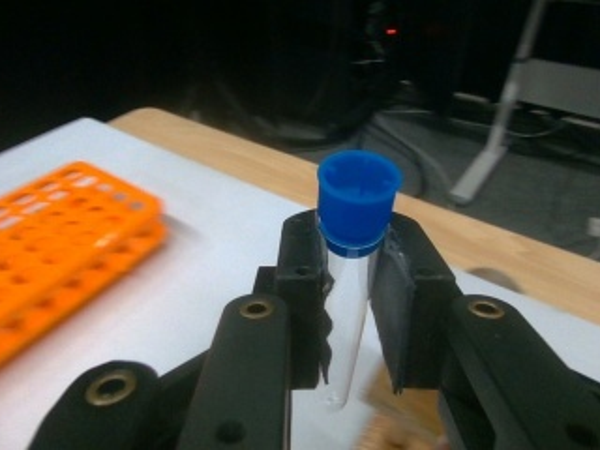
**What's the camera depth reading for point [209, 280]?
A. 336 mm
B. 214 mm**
A.

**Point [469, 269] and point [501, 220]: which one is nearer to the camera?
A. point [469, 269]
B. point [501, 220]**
A.

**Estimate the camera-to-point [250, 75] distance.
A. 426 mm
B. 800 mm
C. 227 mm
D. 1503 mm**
D.

